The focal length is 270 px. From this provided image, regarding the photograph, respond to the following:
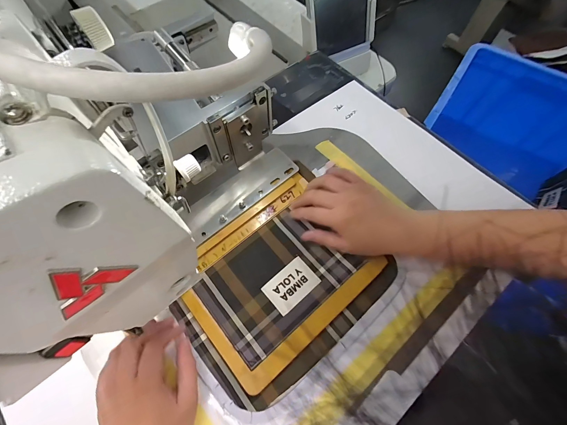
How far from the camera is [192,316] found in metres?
0.31

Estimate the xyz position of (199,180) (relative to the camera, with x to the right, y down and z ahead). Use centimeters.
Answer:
(-10.8, -4.1, 35.2)

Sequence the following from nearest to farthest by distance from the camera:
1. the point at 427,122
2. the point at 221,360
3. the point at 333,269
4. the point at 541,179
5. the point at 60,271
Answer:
the point at 60,271 < the point at 221,360 < the point at 333,269 < the point at 427,122 < the point at 541,179

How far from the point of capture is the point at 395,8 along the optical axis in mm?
1750

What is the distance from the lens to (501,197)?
0.39 metres

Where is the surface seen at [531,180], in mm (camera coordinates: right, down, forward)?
(767, -99, 846)

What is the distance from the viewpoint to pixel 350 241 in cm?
31.7

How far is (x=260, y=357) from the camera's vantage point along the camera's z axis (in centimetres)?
29.4

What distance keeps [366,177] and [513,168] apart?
0.78 m

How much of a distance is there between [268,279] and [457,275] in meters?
0.22

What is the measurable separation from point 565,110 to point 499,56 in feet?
0.66

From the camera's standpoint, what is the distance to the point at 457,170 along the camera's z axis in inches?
16.42

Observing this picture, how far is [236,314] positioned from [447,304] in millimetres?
247

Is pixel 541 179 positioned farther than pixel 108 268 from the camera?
Yes

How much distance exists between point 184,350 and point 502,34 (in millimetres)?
1530

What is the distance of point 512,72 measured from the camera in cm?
62.1

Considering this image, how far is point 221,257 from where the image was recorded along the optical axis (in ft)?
1.11

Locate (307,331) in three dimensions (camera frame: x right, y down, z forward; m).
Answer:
(0.026, 0.132, 0.304)

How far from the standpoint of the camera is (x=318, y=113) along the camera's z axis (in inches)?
17.20

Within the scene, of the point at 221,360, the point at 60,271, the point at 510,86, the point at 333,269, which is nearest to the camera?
the point at 60,271

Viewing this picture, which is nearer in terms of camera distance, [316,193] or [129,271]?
[129,271]

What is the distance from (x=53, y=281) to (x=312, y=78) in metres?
0.48

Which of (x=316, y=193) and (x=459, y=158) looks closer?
(x=316, y=193)
